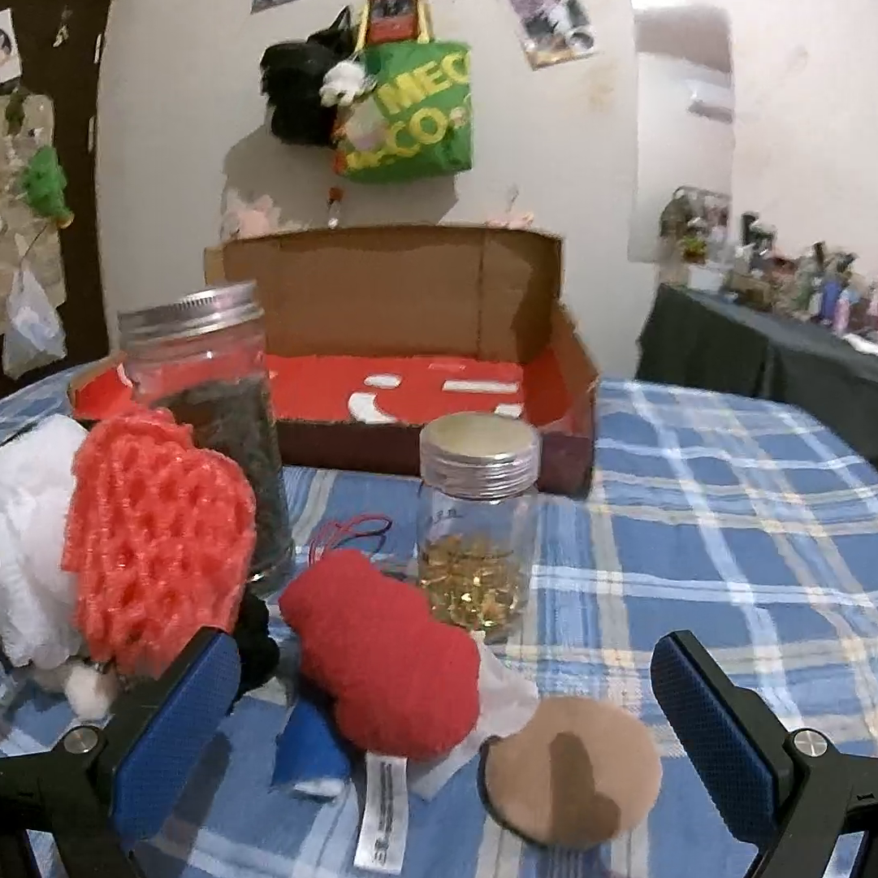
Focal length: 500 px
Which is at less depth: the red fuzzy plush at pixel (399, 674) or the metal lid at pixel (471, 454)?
Going with the red fuzzy plush.
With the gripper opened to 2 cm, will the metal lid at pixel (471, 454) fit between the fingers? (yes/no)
no
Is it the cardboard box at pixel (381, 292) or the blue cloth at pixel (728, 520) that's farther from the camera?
The cardboard box is further.
